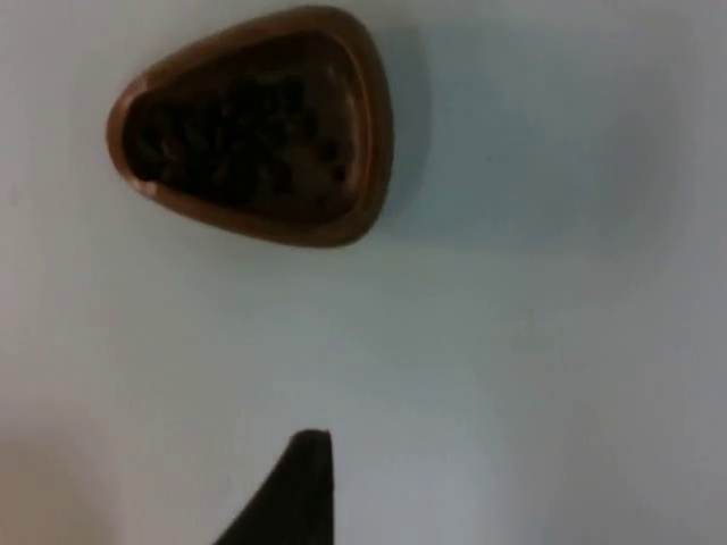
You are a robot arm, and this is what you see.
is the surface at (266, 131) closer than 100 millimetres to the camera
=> no
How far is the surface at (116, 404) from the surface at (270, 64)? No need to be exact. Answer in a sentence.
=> The surface at (270, 64) lies at a distance from the surface at (116, 404) of about 136 millimetres.
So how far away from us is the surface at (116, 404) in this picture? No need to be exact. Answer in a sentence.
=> The z-distance from the camera to the surface at (116, 404) is 260 millimetres.
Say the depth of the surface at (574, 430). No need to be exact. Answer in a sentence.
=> Seen from the camera, the surface at (574, 430) lies at a depth of 257 millimetres.
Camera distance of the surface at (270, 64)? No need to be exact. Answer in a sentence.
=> From where the picture was taken, the surface at (270, 64) is about 234 millimetres away.
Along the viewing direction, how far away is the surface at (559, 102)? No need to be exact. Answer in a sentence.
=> Along the camera's viewing axis, the surface at (559, 102) is 249 millimetres out.
